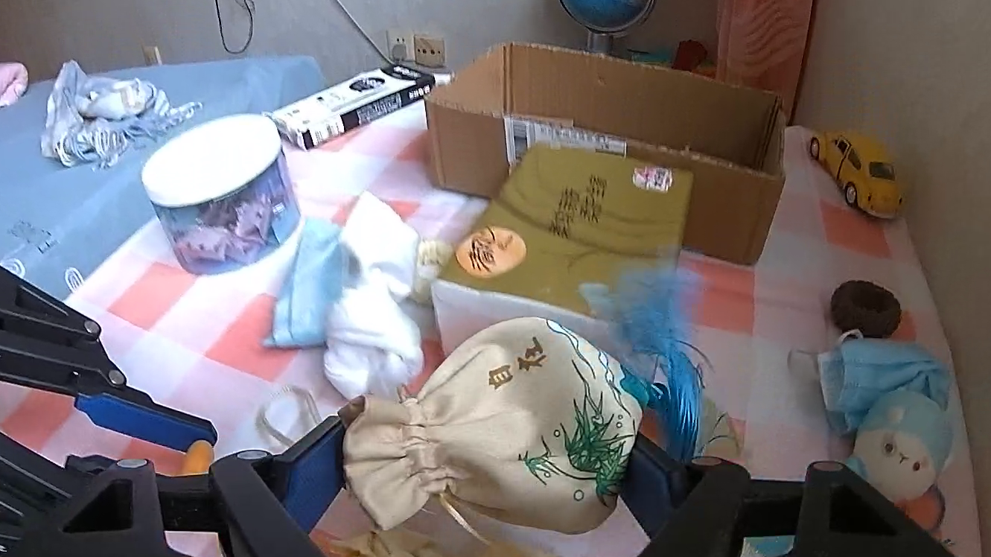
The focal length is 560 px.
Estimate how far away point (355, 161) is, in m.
0.436
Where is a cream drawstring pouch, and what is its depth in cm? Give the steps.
Pixel: (523, 428)
Endpoints: (355, 422), (638, 426)
Span in the image = sqrt((638 - 355)^2 + (426 - 422)^2) = 283 px
Real span: about 6.7 cm
Distance = focal length * real span / span in the image = 560 * 6.7 / 283 = 13.3 cm
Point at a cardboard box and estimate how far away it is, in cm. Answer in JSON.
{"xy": [515, 95], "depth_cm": 44.6}
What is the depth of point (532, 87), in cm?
43.4
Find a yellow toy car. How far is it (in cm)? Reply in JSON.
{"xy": [855, 159], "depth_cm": 35.5}
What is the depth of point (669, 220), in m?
0.247
